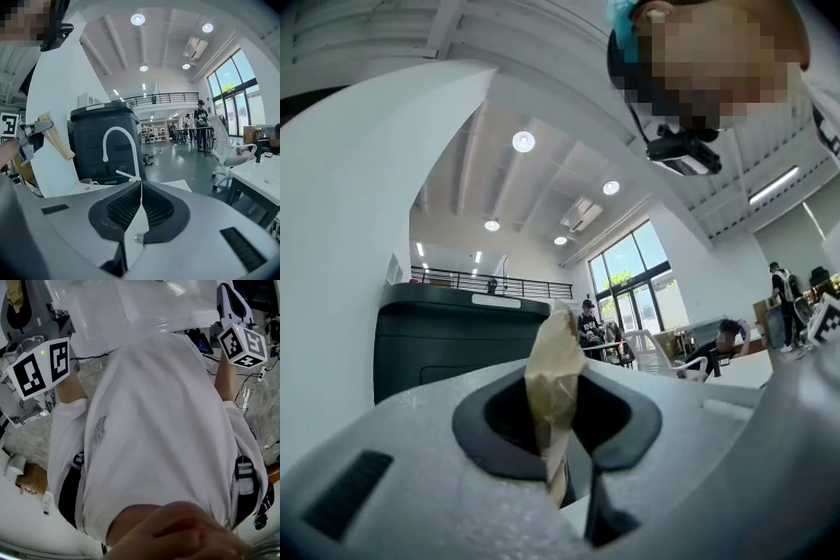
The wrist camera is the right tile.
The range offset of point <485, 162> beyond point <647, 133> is 9 feet.
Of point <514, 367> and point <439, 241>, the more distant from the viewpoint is point <439, 241>.
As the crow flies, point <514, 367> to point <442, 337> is 1 foot.
